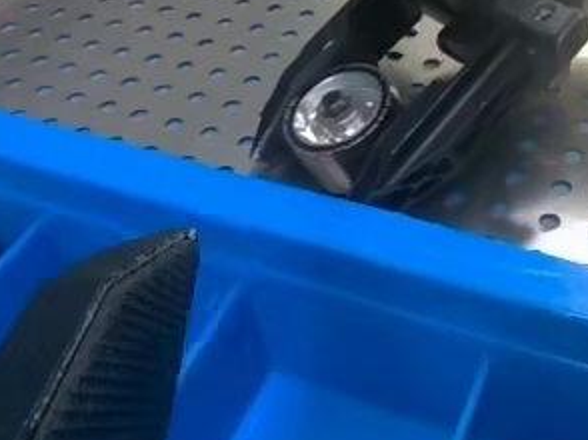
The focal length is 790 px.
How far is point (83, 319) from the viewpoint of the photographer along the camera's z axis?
0.251 feet

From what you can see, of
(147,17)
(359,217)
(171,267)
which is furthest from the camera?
(147,17)

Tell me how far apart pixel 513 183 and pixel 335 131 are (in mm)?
59

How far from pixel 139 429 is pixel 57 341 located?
16 millimetres

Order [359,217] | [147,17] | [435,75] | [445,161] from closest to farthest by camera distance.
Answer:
[359,217] < [445,161] < [435,75] < [147,17]

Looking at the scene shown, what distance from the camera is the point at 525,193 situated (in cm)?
23.9

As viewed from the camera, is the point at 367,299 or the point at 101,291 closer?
the point at 101,291

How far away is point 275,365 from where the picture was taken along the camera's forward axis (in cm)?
19.6

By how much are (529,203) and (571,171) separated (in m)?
0.020

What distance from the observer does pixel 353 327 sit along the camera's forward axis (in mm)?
171

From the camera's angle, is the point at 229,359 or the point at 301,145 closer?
the point at 229,359

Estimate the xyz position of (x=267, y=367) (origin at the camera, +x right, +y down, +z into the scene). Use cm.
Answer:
(-0.6, 3.6, 19.5)

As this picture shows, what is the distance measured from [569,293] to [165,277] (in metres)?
0.081

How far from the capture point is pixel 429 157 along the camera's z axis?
0.224m

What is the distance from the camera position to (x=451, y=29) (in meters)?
0.241

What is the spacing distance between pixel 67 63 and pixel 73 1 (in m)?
0.048

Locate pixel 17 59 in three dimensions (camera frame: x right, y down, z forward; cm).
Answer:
(-11.4, -6.7, 33.4)

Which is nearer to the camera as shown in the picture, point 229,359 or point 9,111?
point 229,359

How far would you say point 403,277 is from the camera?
0.153m

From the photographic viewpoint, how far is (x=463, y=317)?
0.153 meters

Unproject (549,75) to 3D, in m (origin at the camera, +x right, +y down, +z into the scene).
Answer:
(0.075, -0.043, 0.225)

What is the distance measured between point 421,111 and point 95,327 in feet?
0.543

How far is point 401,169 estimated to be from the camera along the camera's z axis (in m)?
0.225
